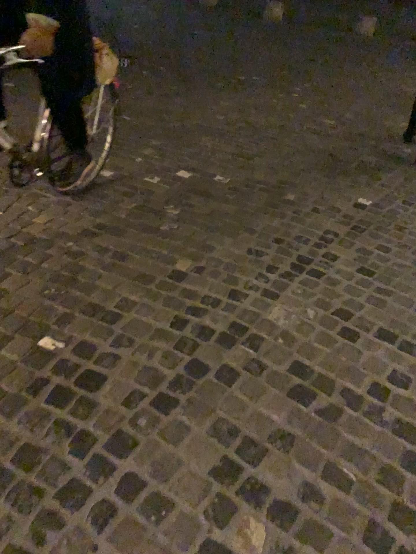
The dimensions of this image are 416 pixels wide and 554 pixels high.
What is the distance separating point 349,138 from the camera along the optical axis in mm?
4508

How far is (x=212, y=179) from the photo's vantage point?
329 centimetres

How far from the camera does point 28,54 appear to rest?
200 cm

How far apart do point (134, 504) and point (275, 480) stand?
413 millimetres

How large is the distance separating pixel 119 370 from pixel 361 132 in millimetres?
4051

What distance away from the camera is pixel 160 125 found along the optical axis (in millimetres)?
4273

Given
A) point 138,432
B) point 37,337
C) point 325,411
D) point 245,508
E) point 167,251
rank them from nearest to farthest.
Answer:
point 245,508 → point 138,432 → point 325,411 → point 37,337 → point 167,251

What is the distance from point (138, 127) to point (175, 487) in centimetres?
347

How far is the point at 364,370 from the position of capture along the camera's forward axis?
180 cm

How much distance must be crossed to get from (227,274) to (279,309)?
1.10ft

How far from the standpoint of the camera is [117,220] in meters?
2.60

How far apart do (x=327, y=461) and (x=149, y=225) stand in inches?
63.2

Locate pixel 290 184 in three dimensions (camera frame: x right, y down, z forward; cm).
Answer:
(61, -64, 338)

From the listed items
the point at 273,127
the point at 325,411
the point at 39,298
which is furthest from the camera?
the point at 273,127

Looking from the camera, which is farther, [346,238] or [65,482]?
[346,238]

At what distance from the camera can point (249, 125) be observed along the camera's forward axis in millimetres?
4566

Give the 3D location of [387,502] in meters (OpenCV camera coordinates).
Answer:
(0.53, 0.68, 1.35)

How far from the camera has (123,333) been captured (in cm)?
182

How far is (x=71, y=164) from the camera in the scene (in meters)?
2.98

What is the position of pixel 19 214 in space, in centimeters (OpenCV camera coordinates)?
(-103, -31, 254)

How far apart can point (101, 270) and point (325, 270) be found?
3.73ft

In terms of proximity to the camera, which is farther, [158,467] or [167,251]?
[167,251]

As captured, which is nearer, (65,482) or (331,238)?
(65,482)
